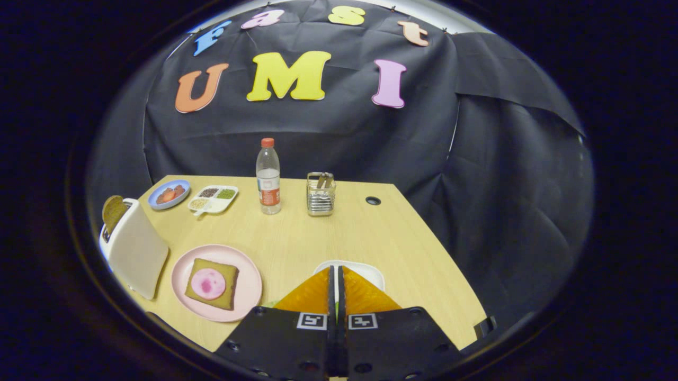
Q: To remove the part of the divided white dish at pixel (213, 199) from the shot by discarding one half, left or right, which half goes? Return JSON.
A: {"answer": "left"}
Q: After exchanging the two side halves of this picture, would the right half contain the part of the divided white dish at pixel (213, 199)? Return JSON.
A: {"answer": "yes"}
